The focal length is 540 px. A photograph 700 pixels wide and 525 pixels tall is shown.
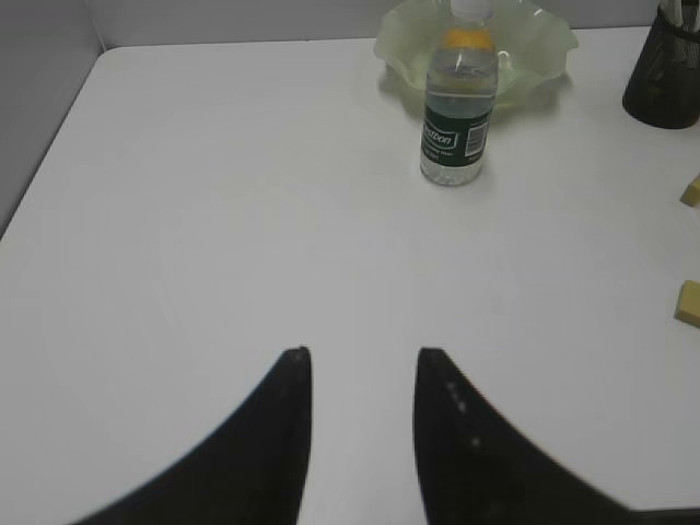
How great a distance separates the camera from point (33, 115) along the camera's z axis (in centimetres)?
52.7

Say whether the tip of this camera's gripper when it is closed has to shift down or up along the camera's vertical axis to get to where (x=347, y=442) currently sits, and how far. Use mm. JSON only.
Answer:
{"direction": "down", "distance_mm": 95}

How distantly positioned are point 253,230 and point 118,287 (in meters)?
0.116

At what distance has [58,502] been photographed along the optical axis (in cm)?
32.3

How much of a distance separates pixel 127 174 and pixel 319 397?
0.304 m

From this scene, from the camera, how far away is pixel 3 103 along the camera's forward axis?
480 mm

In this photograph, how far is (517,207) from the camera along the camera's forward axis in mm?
483

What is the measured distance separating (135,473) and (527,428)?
0.248 meters

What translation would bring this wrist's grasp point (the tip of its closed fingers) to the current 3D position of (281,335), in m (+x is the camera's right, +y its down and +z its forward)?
(-0.053, 0.036, 0.277)

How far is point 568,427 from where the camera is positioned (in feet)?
1.141

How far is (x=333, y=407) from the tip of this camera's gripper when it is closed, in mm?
252

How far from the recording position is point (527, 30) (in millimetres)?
624

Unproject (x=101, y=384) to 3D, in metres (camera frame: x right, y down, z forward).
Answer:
(-0.172, 0.097, 0.374)

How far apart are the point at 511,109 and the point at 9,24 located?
19.46 inches

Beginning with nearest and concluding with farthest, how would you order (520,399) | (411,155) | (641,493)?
(641,493) → (520,399) → (411,155)

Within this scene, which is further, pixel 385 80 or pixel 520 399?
pixel 385 80

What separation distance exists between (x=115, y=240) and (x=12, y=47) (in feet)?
0.682

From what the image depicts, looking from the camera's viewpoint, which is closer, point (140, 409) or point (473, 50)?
point (140, 409)

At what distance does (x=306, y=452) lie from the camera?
11.2cm

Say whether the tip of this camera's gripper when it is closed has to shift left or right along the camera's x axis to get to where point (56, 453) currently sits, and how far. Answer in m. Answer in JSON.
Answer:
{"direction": "left", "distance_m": 0.188}

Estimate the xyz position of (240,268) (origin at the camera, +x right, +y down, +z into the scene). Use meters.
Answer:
(-0.090, 0.021, 0.441)

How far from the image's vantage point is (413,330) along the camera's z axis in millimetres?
398

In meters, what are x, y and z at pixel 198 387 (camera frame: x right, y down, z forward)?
(-0.104, 0.099, 0.371)

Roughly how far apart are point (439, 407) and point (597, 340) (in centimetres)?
34.2

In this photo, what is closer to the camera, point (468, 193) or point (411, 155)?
point (468, 193)

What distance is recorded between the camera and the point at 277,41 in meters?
0.689

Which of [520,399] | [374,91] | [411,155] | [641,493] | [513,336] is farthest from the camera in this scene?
[374,91]
